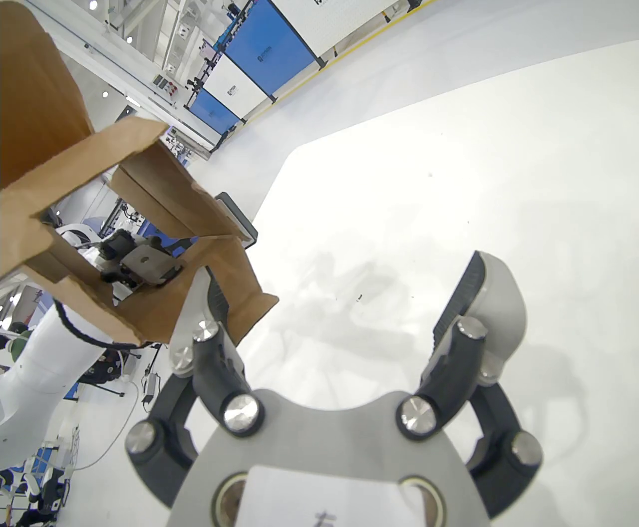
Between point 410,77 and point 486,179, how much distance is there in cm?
208.0

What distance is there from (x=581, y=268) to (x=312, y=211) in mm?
419

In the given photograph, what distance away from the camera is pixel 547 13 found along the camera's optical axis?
125.7 centimetres

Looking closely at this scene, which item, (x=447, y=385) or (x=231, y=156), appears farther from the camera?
(x=231, y=156)

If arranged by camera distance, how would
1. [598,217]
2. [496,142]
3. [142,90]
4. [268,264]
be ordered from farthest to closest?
1. [142,90]
2. [268,264]
3. [496,142]
4. [598,217]

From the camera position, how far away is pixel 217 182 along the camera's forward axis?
14.056 ft

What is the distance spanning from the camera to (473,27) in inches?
64.68

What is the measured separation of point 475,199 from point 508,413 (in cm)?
28.3

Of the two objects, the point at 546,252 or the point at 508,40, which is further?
the point at 508,40

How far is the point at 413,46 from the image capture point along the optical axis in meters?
2.08

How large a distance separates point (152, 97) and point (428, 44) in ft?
16.81

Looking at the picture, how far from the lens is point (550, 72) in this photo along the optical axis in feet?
1.00

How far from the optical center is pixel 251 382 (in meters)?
0.41

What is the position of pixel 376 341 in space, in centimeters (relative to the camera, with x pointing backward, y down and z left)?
(-29.7, 10.7, -6.1)

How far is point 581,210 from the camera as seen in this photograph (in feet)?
0.73

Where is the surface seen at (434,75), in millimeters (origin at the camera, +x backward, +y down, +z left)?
(-1674, -1287, -760)

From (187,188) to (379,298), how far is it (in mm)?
256

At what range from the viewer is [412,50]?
203.9 cm

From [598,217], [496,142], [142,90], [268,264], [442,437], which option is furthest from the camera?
[142,90]

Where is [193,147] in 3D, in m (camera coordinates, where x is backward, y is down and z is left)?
(-5.356, -2.466, 3.086)

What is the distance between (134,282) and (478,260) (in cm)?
20.9

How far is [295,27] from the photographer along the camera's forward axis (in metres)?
3.15
